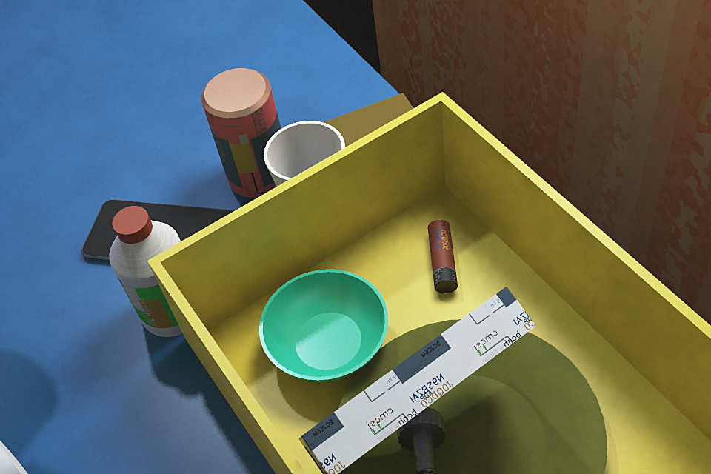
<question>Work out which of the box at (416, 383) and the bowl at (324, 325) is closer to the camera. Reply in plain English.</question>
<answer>Going with the box.</answer>
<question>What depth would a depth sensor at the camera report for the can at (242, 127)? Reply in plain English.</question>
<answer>Approximately 85.9 cm.</answer>
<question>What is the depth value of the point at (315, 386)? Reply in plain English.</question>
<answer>80.0 cm.</answer>
